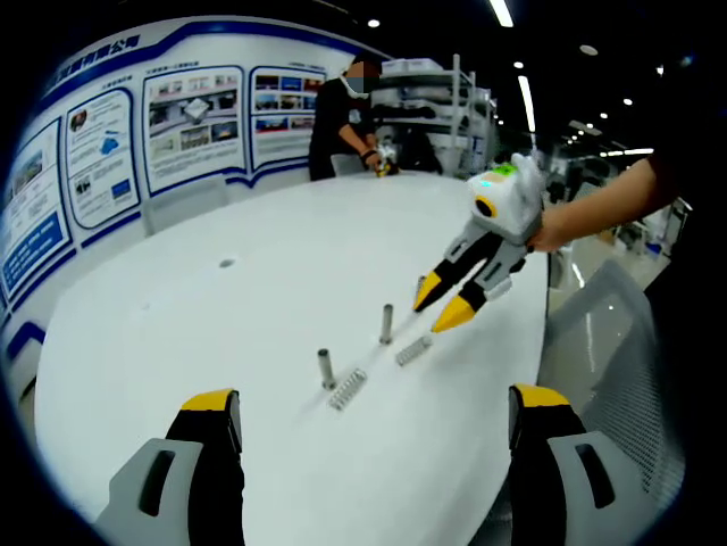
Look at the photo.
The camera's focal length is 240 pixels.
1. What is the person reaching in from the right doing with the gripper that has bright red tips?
The gripper's tips are yellow, not red, and it is being held over the table near the small metal parts.
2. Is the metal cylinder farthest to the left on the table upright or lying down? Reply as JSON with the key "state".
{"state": "upright"}
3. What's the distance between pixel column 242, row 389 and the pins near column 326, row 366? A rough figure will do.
11 centimetres
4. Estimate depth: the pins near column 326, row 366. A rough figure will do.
22 centimetres
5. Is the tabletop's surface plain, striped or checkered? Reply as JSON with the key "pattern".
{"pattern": "plain"}
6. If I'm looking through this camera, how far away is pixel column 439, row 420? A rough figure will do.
21 centimetres
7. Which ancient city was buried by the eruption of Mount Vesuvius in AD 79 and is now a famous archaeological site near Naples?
Pompeii
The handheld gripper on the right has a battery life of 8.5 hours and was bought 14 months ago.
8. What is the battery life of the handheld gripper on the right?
The handheld gripper's battery life is 8.5 hours.
